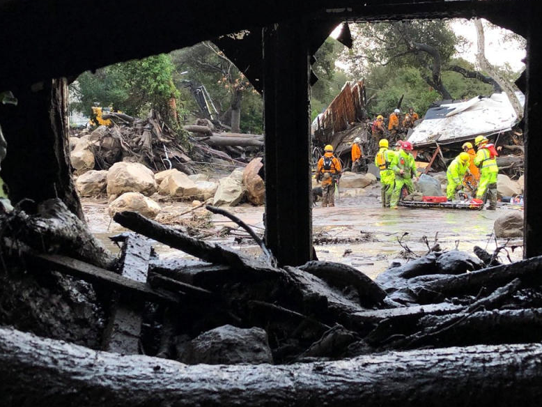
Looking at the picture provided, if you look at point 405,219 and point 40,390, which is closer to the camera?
point 40,390

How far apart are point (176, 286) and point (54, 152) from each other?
2.23 metres

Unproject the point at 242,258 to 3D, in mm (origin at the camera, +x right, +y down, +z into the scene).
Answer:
(-156, 306, 3352)

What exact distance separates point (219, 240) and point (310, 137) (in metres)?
6.07

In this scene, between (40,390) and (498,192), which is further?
(498,192)

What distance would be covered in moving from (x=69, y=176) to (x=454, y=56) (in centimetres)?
3364

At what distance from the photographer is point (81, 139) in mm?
20630

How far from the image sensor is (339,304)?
329 cm

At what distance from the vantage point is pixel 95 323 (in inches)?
118

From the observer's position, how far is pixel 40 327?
269 cm

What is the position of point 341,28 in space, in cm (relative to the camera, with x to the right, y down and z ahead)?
(62, -154, 528)

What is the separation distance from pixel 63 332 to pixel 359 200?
1656cm

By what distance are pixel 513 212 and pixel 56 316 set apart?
31.6 ft

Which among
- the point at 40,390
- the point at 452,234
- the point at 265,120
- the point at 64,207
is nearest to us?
the point at 40,390

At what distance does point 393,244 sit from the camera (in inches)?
400

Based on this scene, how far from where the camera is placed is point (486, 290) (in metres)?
3.58

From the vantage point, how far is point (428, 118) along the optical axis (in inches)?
1004

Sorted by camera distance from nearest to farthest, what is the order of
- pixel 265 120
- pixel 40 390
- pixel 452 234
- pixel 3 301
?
pixel 40 390 → pixel 3 301 → pixel 265 120 → pixel 452 234

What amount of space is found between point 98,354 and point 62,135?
3582mm

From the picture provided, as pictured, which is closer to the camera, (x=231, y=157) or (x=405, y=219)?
(x=405, y=219)

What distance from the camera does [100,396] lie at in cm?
148

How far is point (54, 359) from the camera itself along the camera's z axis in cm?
161

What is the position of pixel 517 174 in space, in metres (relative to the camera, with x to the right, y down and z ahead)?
(8.91, -1.04, 21.80)
